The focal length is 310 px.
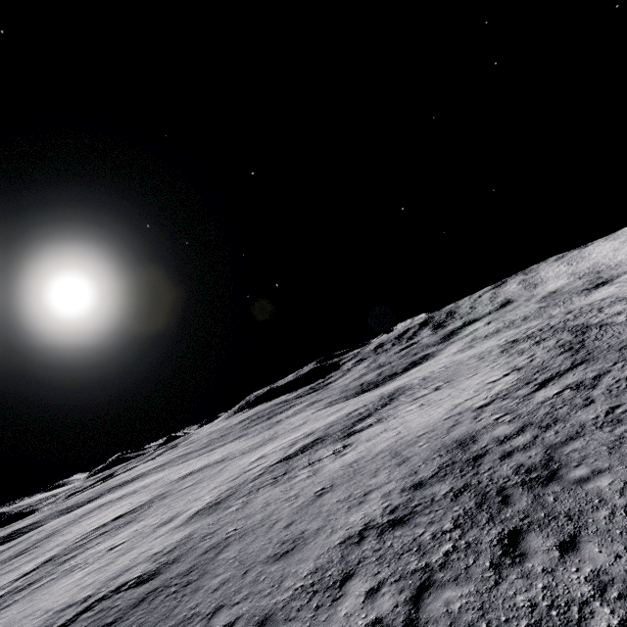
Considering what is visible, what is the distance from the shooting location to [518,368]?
19.5 meters

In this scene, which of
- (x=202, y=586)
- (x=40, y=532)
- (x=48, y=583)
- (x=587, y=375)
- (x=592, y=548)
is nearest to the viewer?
(x=592, y=548)

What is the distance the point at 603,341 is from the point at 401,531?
16674 millimetres

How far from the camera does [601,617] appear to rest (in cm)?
466

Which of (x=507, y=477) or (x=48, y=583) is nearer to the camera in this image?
(x=507, y=477)

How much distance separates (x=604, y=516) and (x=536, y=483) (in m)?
1.85

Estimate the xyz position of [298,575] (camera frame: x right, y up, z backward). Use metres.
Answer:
(-0.43, -7.37, -8.82)

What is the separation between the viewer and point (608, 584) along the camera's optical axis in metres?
5.05

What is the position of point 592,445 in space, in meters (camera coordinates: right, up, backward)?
(7.62, -3.60, -8.57)

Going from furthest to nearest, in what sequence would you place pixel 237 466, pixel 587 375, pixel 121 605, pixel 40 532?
pixel 40 532 > pixel 237 466 > pixel 587 375 > pixel 121 605

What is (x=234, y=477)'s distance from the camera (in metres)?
25.5

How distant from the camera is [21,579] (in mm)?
24109

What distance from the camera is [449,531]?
7.82m

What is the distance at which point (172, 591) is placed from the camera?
437 inches

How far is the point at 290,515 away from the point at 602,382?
13.4 metres

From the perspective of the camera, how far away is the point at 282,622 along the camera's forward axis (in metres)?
7.41

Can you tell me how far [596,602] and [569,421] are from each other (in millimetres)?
6815

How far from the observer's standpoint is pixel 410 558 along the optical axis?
296 inches

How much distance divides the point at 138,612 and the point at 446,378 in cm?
2450

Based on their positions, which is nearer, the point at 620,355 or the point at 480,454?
the point at 480,454

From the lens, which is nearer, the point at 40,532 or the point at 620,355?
the point at 620,355

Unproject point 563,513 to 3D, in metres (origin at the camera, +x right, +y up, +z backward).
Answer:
(5.41, -4.33, -6.78)

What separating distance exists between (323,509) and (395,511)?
11.3 feet
